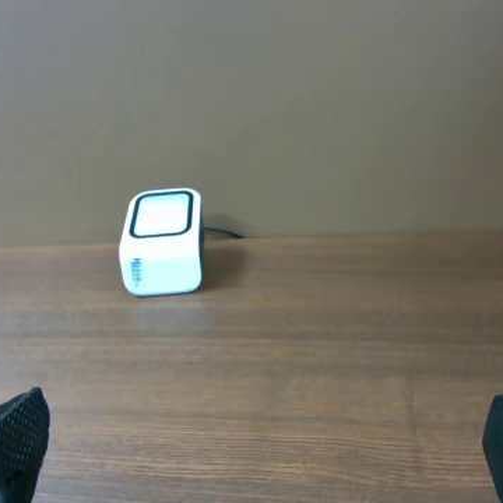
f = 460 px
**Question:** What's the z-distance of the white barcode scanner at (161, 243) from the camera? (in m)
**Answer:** It's about 0.502 metres away.

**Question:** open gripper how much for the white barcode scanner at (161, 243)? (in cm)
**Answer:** I'd estimate 9.2 centimetres.

